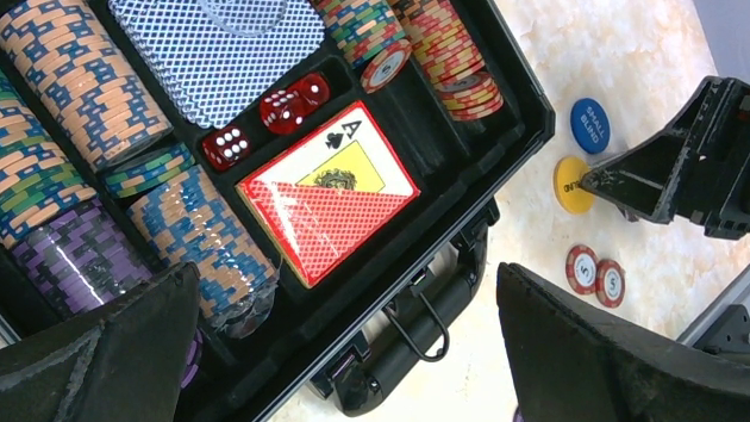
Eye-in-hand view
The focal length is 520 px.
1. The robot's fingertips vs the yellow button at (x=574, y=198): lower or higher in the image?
Lower
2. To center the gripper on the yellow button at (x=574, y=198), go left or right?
Right
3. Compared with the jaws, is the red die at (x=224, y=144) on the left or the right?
Left
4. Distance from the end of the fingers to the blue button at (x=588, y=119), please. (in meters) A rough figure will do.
0.37 m
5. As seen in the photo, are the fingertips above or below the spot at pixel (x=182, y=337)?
Above
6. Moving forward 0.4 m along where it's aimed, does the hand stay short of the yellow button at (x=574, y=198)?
No
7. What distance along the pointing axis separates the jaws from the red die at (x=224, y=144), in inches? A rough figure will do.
4 in
